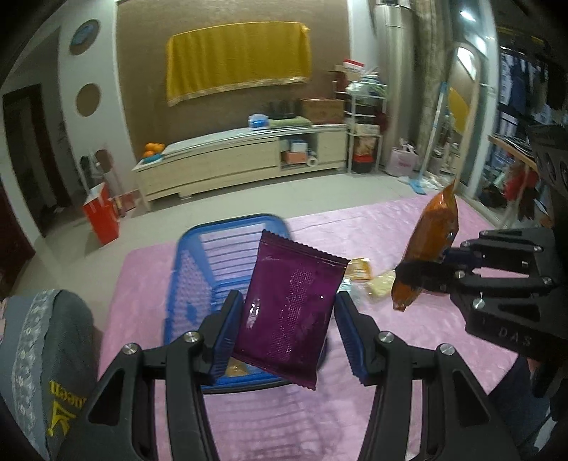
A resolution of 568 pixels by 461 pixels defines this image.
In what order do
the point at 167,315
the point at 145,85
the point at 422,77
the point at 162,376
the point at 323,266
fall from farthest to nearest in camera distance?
the point at 422,77
the point at 145,85
the point at 167,315
the point at 323,266
the point at 162,376

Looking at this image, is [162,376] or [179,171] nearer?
[162,376]

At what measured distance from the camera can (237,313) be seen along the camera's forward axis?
3.99 inches

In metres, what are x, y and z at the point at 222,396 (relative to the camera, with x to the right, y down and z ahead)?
(-0.096, 0.234, 0.247)

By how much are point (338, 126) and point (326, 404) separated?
1784mm

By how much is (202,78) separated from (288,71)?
0.69 metres

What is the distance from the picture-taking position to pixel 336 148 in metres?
1.68

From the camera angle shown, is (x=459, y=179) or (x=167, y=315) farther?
(x=459, y=179)

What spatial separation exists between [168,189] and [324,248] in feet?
4.82

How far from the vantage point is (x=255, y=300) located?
111 millimetres

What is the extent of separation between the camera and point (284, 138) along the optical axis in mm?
1575

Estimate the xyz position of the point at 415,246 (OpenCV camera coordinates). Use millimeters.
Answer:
(81, 6, 122)

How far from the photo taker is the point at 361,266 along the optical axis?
0.43 metres

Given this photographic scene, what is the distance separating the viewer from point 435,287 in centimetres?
10.5

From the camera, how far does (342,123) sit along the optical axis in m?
1.60

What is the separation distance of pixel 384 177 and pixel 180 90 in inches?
73.78

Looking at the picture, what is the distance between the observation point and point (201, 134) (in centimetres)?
163.2

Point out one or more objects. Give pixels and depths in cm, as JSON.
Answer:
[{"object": "purple pack", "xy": [289, 312], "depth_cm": 10.9}, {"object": "basket", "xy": [188, 283], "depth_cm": 30.9}]
